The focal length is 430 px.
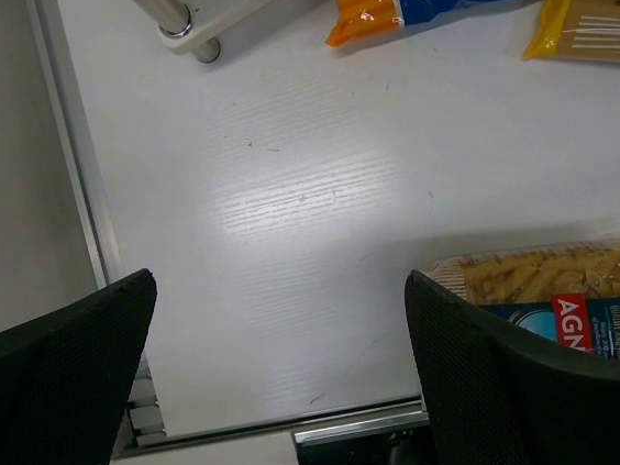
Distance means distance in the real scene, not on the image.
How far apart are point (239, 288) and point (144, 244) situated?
0.343ft

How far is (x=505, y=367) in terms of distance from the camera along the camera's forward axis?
0.08m

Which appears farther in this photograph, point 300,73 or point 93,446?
point 300,73

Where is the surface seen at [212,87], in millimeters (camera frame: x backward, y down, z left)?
(-403, -137, 92)

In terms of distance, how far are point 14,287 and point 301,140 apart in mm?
296

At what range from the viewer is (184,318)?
1.367 feet

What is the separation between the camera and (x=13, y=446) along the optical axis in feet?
0.24

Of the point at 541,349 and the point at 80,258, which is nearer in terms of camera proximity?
the point at 541,349

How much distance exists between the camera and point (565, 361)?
3.07 inches

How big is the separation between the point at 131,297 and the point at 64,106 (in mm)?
403

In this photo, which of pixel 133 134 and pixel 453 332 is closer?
pixel 453 332

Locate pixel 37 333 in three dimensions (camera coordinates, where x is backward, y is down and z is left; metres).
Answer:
(-0.089, 0.021, 0.057)

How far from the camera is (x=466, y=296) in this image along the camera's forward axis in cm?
32.3

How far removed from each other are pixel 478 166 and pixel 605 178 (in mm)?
101

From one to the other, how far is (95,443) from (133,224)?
341 millimetres

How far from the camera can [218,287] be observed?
0.41m

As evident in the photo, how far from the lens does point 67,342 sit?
0.302ft

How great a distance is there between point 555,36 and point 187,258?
0.37 metres

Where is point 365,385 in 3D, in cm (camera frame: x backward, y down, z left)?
(-39.7, 14.0, -5.0)

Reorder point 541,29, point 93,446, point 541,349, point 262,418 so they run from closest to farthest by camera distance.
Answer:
1. point 541,349
2. point 93,446
3. point 541,29
4. point 262,418

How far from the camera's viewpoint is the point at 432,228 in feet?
1.26

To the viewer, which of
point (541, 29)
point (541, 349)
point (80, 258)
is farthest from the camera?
point (80, 258)

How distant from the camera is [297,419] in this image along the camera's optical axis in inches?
16.07
